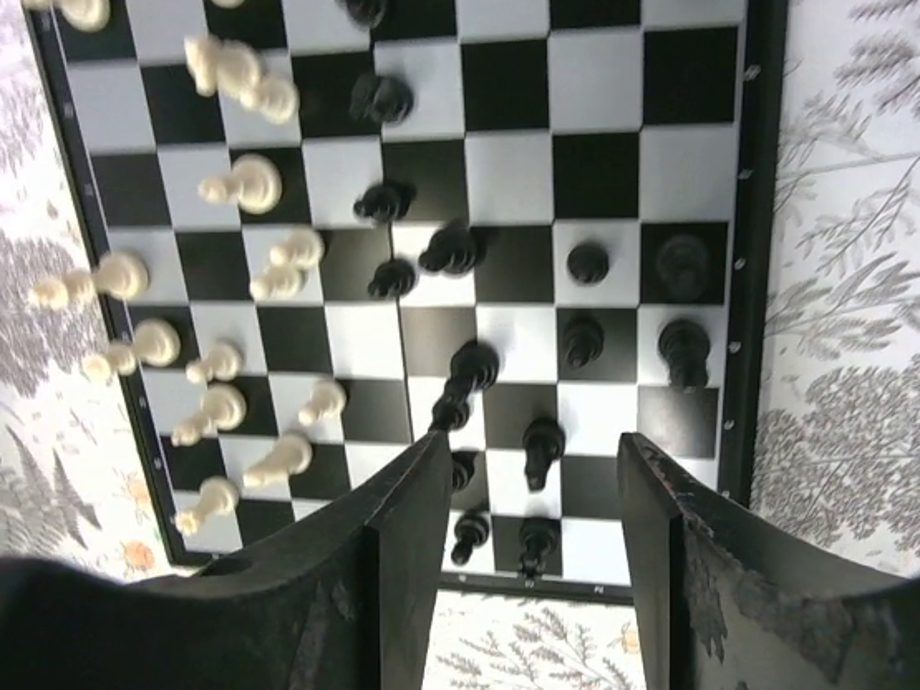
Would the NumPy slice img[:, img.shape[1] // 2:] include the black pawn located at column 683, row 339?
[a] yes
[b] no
a

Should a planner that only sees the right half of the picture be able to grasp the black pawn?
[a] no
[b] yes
b

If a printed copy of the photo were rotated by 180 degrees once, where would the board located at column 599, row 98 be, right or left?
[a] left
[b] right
a

